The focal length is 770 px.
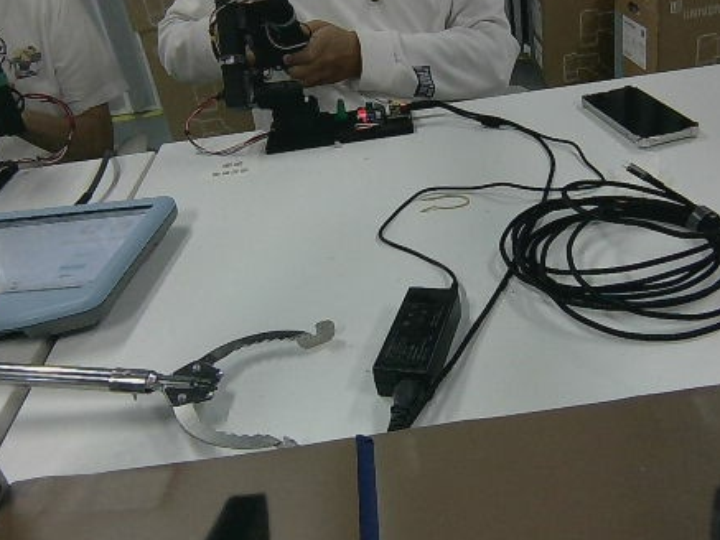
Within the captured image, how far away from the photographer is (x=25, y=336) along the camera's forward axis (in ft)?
2.434

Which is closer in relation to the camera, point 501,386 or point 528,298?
point 501,386

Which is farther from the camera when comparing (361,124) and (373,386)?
(361,124)

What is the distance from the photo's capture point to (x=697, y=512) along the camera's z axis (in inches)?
14.84

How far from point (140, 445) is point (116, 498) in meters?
0.145

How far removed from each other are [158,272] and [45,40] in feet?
2.301

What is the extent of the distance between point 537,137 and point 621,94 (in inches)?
5.76

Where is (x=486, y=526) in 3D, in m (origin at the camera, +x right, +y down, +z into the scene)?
(0.065, 0.131, 0.395)

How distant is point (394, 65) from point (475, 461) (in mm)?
861

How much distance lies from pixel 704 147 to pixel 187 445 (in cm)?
63.0

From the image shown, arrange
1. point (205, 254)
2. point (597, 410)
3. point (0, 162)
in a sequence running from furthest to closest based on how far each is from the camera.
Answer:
1. point (0, 162)
2. point (205, 254)
3. point (597, 410)

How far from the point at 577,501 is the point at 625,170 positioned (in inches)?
20.26

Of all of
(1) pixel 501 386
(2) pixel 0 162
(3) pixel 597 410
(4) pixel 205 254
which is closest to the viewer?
(3) pixel 597 410

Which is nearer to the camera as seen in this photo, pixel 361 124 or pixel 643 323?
pixel 643 323

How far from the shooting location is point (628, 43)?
2590mm

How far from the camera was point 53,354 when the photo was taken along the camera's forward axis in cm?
72.0

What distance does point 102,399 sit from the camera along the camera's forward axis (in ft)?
2.138

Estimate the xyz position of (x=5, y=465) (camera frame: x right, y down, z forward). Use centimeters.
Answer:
(-26.6, 14.7, 61.1)

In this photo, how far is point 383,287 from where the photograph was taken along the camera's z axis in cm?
71.8

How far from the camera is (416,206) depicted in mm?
836

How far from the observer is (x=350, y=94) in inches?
47.16

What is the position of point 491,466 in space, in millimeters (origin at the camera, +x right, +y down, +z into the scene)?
(73, 109, 426)

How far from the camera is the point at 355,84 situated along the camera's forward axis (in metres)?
1.193
